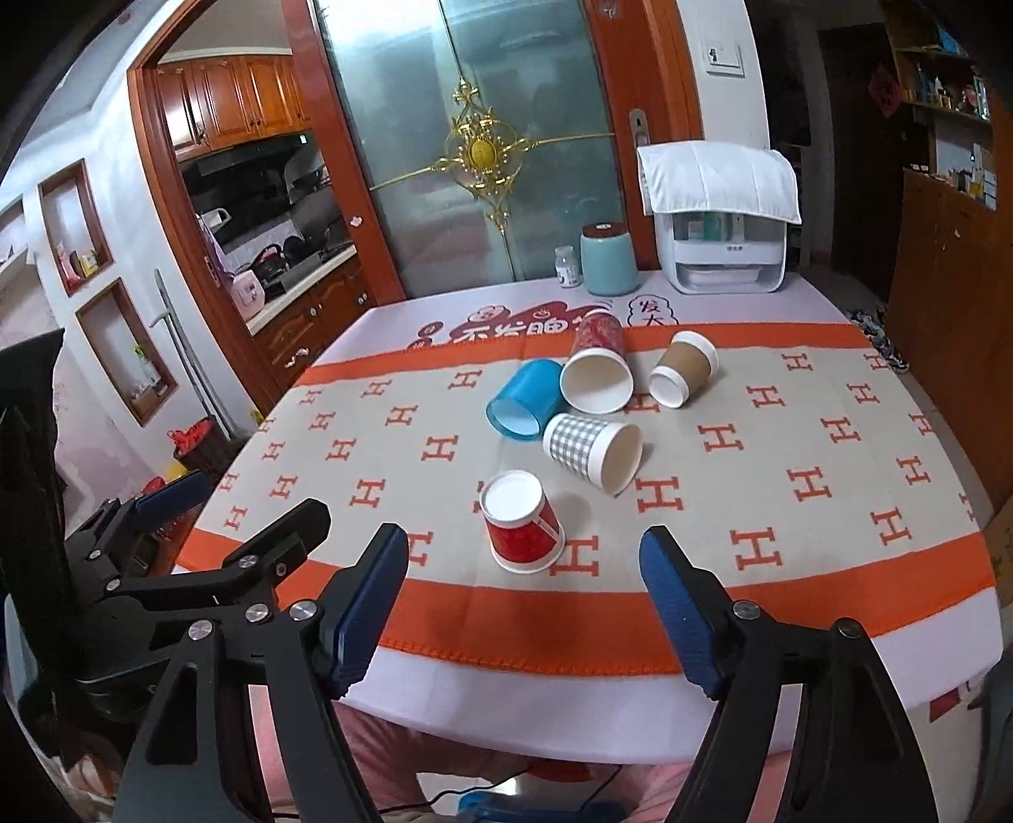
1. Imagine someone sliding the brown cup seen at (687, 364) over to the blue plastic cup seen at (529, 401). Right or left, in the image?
left
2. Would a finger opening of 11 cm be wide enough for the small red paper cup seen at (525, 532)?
yes
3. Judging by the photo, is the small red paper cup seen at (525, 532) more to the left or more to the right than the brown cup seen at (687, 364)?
left
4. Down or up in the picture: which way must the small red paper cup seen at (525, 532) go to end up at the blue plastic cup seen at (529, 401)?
up
